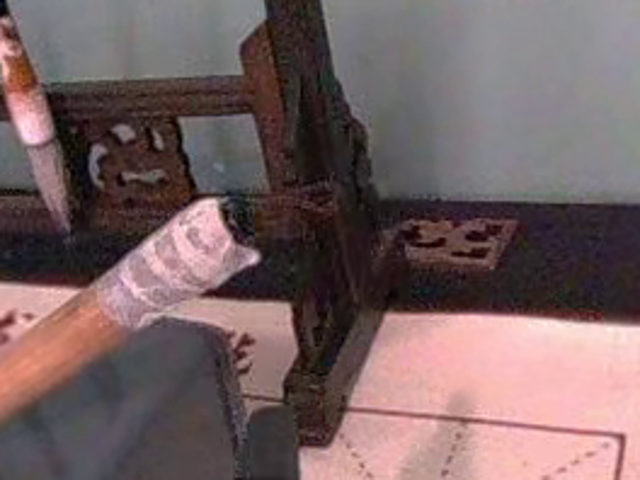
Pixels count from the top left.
**Question:** The spot at pixel <86, 88> — depth?
**Answer:** ~33.8 cm

**Question:** Looking at this photo, what's the depth of the spot at pixel <190, 127>?
**Answer:** ~46.8 cm

**Question:** Can you tell how far the brush at <40, 367> is from the camera?
**Answer:** ~21.2 cm

**Question:** What's the depth to the spot at pixel <88, 59>?
**Answer:** ~48.1 cm

**Question:** Tell me how far into the scene the spot at pixel <321, 338> sits, measured from the camera.
**Answer:** ~31.7 cm

